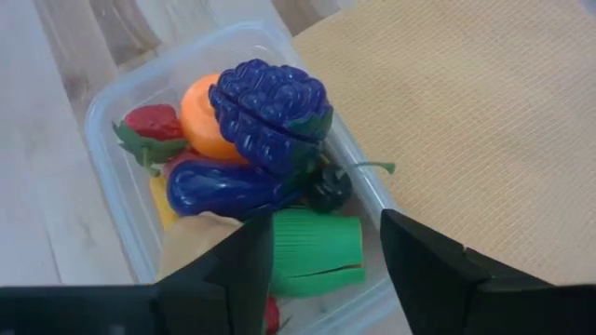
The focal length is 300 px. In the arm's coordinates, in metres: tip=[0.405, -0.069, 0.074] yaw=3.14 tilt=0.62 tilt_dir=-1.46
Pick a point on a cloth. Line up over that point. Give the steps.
Cloth: pixel (447, 102)
Where the gripper would land: (327, 228)
Error right in the image ≈ 0.071 m
Error up in the image ≈ 0.072 m
Image right, in the arm's axes = (cos(yaw), sin(yaw)) = (cos(3.14), sin(3.14)) = (-1.000, 0.002)
Image up, in the arm's axes = (-sin(yaw), cos(yaw)) = (-0.002, -1.000)
Move = error right * image right + error up * image up = 0.071 * (-1.000, 0.002) + 0.072 * (-0.002, -1.000) = (-0.071, -0.072) m
New position = tip + move = (0.405, -0.069) + (-0.071, -0.072) = (0.334, -0.141) m
Length of the move = sqrt((-0.071)^2 + (-0.072)^2) = 0.101 m
Already lined up (within 0.02 m)? 0.101 >= 0.02, so no
